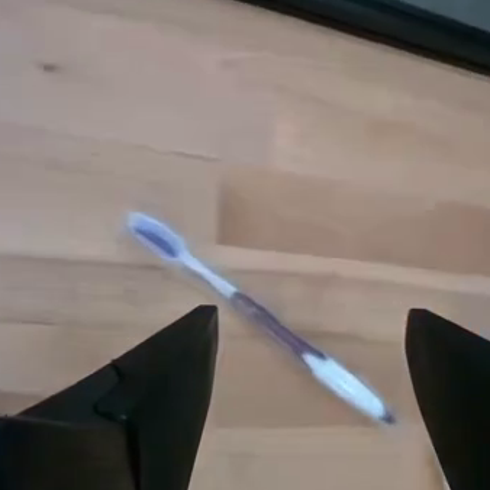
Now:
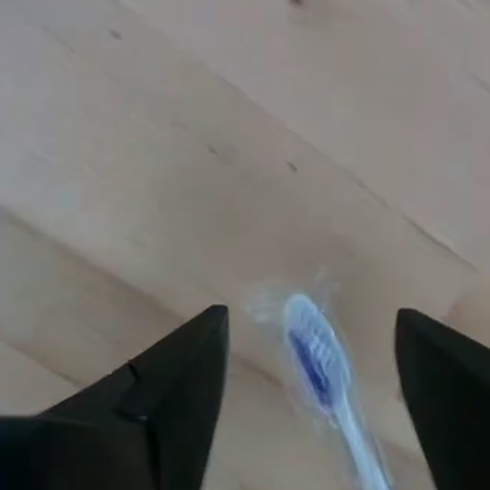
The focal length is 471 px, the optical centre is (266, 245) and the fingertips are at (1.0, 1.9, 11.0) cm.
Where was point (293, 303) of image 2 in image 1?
[132, 218]
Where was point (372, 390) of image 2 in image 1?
[199, 242]
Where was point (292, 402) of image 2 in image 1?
[155, 263]
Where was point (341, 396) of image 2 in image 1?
[183, 252]
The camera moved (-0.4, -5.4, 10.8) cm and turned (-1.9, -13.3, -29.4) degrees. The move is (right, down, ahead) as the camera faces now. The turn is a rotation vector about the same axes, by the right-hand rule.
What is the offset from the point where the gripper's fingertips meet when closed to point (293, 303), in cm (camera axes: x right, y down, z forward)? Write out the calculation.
Same point in image 1: (132, 218)
Lens distortion: small
Corrected for the turn = (132, 218) rotated by (1.9, 13.3, 29.4) degrees = (273, 170)
Shift in y = 170 - 303 = -133 px
Pixels from centre = 170 - 245 = -75 px
Depth = (focal length * move down - pixels from centre * move ahead) / shift = (471 * (-5.4) - (-75) * 10.8) / (-133) = (-2543.4 - (-810)) / (-133) = -1733.4 / (-133) = 13.0 cm
Right of the camera = (x - centre x) * depth / focal length = (293 - 266) * 13.0 / 471 = 0.7 cm
Down from the camera = (y - centre y) * depth / focal length = (303 - 245) * 13.0 / 471 = 1.6 cm
Offset = (right, down, depth) - fingertips = (0.7, 1.6, 13.0) - (1.0, 1.9, 11.0) = (-0.3, -0.3, 2.0) cm
Between the fingers? no
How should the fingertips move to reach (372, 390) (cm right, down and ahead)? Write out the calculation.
Same point in image 1: (199, 242)
Lens distortion: small
Corrected for the turn = (199, 242) rotated by (1.9, 13.3, 29.4) degrees = (318, 222)
Shift in y = 222 - 390 = -168 px
Pixels from centre = 222 - 245 = -23 px
Depth = (focal length * move down - pixels from centre * move ahead) / shift = (471 * (-5.4) - (-23) * 10.8) / (-168) = (-2543.4 - (-248.4)) / (-168) = -2295 / (-168) = 13.7 cm
Right of the camera = (x - centre x) * depth / focal length = (372 - 266) * 13.7 / 471 = 3.1 cm
Down from the camera = (y - centre y) * depth / focal length = (390 - 245) * 13.7 / 471 = 4.2 cm
Offset = (right, down, depth) - fingertips = (3.1, 4.2, 13.7) - (1.0, 1.9, 11.0) = (2.1, 2.3, 2.7) cm
Between the fingers? no
